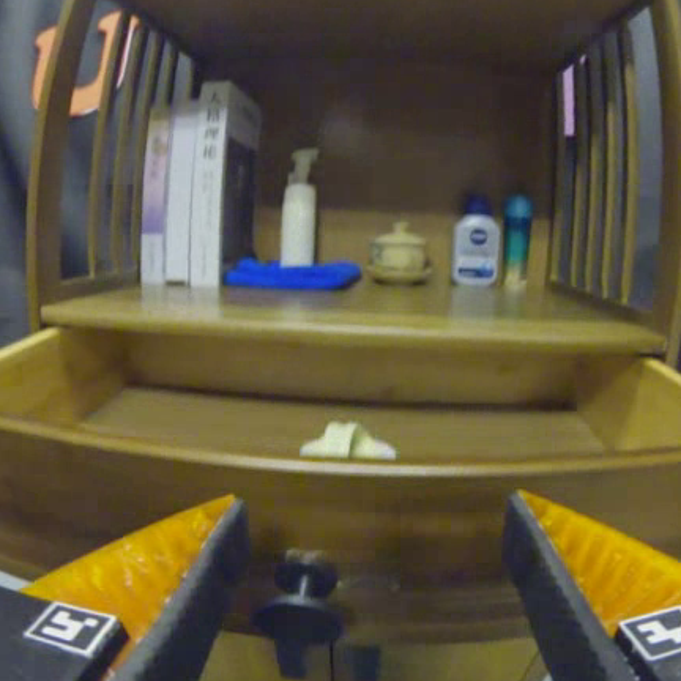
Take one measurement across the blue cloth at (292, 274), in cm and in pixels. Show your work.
Physical span ≈ 15.1 cm
Edges: (229, 272), (358, 277)
Span in pixels = √((358 − 229)² + (277 − 272)²) = 129 px
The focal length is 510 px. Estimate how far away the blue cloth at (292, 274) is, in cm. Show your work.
Distance = focal length × physical span / span in pixels = 510 × 15.1 / 129 = 59.7 cm
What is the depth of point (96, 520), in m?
0.157
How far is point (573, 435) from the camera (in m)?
0.429
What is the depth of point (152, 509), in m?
0.156
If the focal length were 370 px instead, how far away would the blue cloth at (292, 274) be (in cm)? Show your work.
Distance = focal length × physical span / span in pixels = 370 × 15.1 / 129 = 43.3 cm
